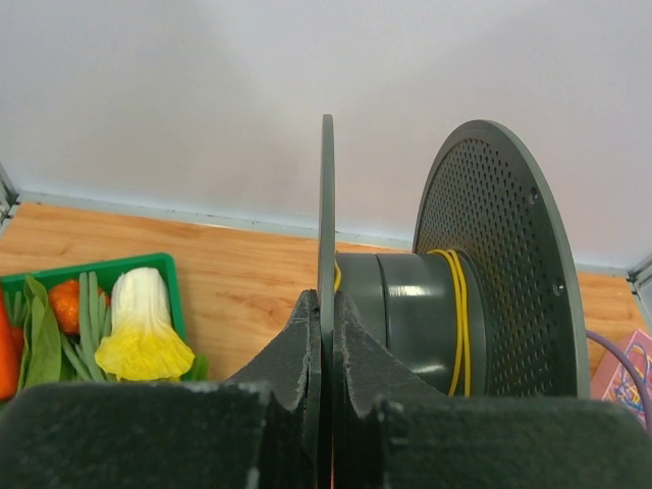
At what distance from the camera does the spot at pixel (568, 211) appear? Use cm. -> 75.6
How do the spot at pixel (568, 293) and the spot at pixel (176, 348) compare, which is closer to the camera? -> spot at pixel (568, 293)
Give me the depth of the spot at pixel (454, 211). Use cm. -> 19.0
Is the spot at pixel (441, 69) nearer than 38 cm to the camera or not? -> no
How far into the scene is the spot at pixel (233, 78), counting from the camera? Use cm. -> 57.6
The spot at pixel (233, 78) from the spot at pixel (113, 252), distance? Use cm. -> 33.5
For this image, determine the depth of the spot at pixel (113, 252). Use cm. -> 69.5
